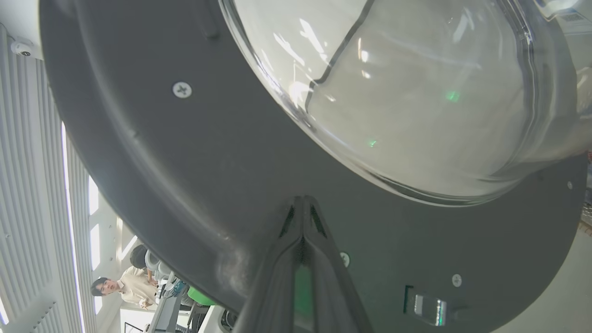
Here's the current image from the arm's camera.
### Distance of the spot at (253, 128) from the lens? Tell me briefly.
Estimated at 96 millimeters.

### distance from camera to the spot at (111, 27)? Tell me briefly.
Maybe 82 millimeters.

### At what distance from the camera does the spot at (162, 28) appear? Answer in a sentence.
It's roughly 89 millimeters from the lens.

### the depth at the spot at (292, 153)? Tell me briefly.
Around 101 millimeters.

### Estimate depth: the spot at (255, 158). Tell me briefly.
Looks like 94 millimeters.

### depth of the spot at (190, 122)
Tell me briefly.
About 87 millimeters from the camera.

